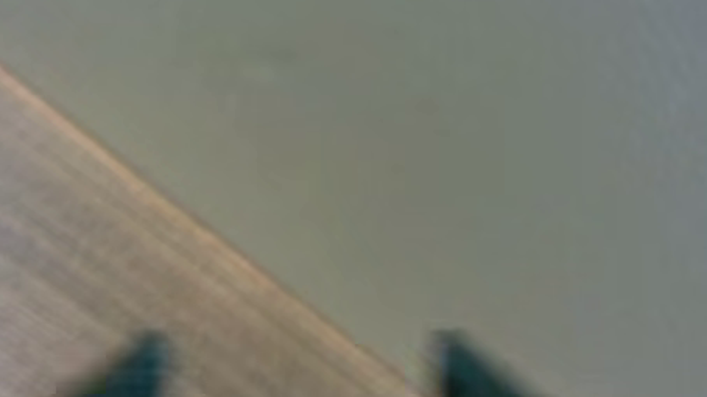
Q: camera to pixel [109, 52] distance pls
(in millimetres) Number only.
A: 265
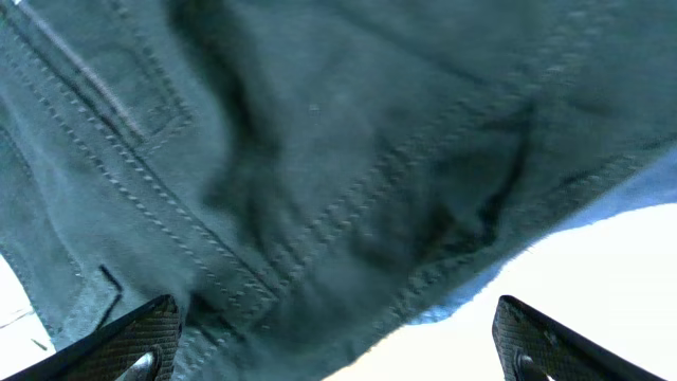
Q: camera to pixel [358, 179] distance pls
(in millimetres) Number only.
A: 112
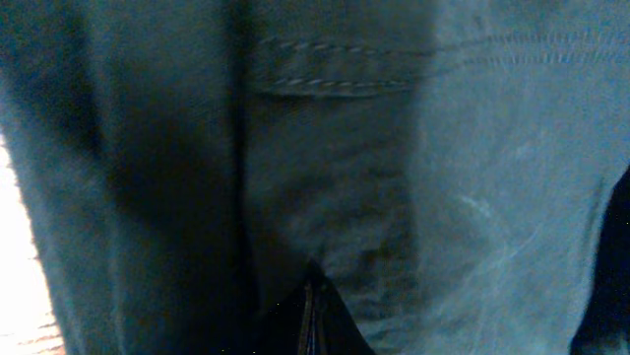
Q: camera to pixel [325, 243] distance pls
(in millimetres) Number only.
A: 102
